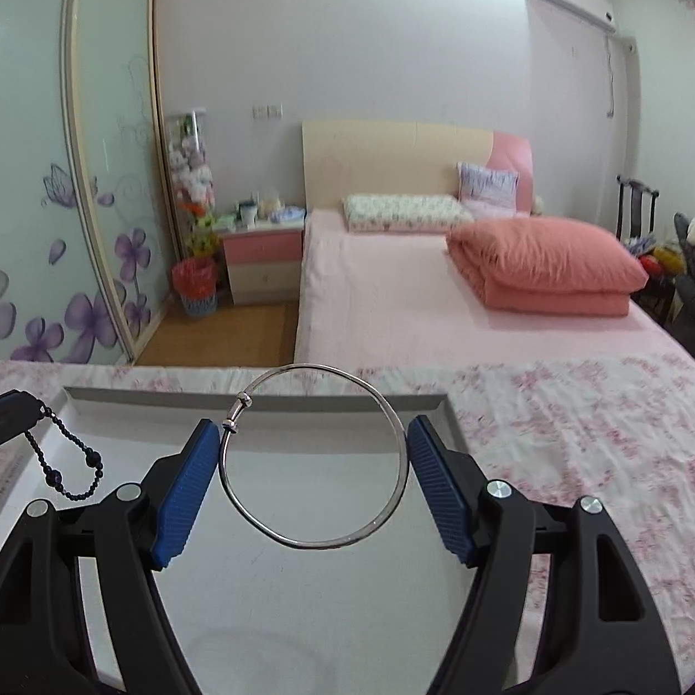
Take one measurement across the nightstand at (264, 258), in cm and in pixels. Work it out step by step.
Physical size ≈ 46.9 cm
Edge pixels: (261, 221), (268, 302)
Size in the image = √((268 − 261)² + (302 − 221)²) = 81 px
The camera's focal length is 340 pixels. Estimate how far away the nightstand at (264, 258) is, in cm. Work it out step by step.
Depth = focal length × physical size / size in the image = 340 × 46.9 / 81 = 196.9 cm
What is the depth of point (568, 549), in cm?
4.9
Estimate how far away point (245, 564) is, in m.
0.162
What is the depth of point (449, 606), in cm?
13.0
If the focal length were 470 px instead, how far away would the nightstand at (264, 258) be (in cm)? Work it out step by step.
Depth = focal length × physical size / size in the image = 470 × 46.9 / 81 = 272.1 cm
